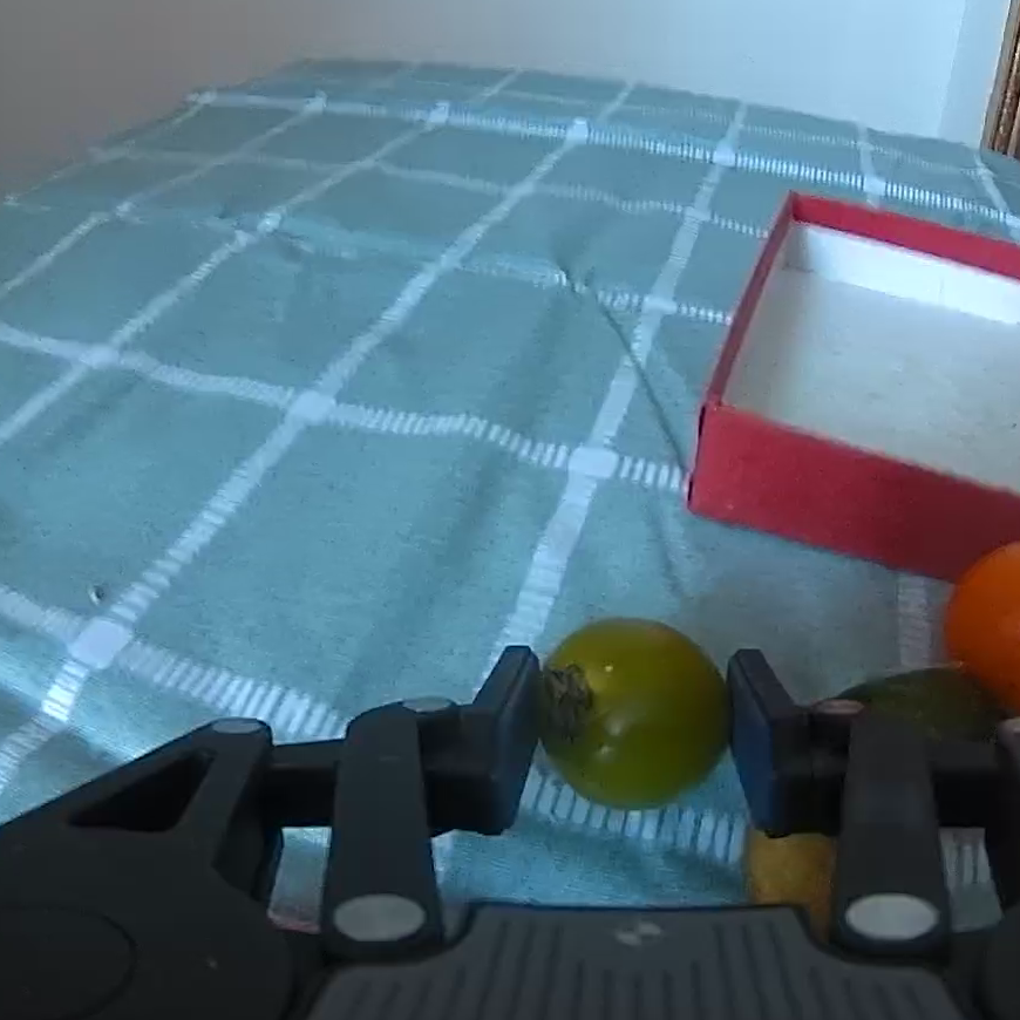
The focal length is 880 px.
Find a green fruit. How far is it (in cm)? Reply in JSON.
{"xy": [637, 726], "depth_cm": 14.1}
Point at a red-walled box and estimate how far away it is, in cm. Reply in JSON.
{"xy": [924, 398], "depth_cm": 28.7}
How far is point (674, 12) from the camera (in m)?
0.79
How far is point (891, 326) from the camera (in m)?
0.33
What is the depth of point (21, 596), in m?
0.17
